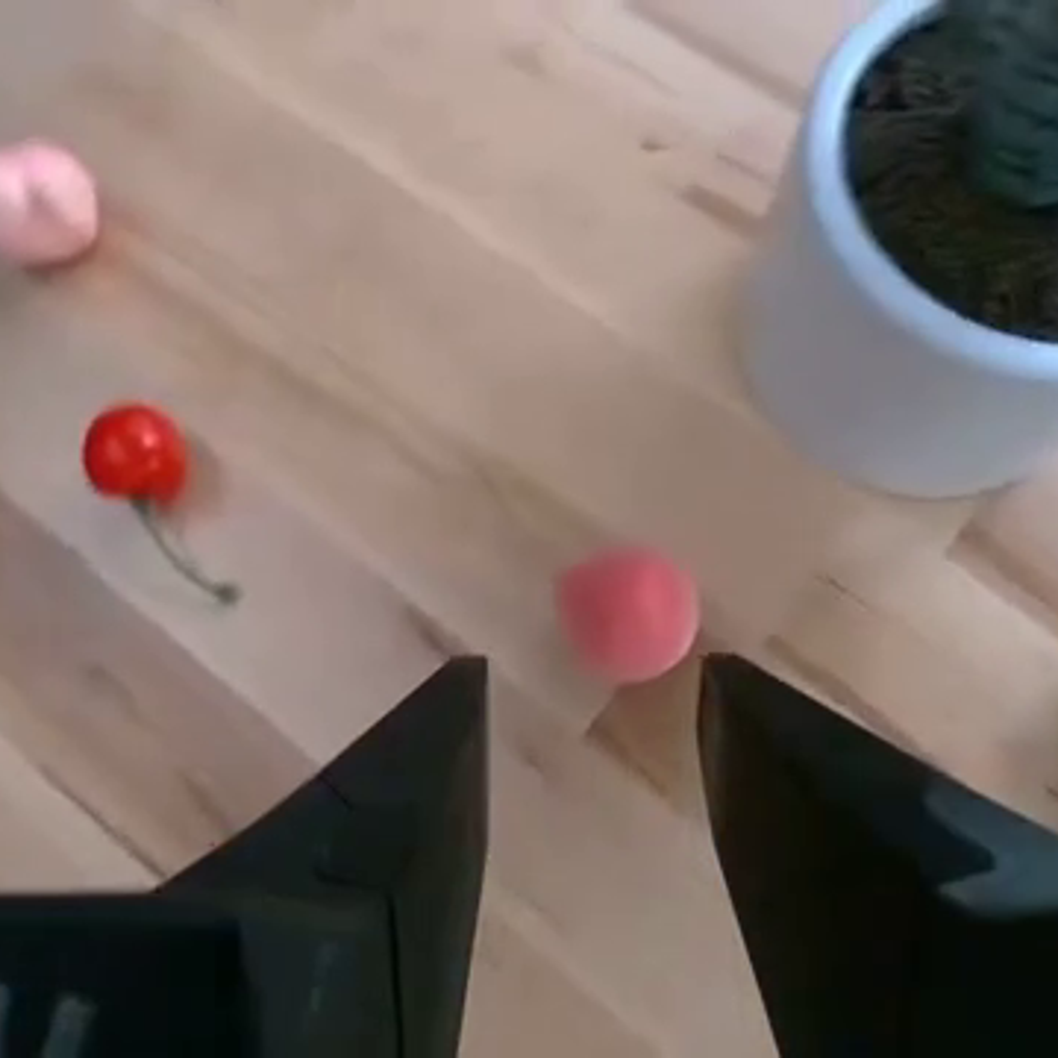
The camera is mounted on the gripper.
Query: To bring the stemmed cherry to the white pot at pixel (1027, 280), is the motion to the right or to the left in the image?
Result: right
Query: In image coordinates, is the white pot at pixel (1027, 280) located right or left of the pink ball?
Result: right
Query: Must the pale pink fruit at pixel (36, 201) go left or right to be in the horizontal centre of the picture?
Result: right
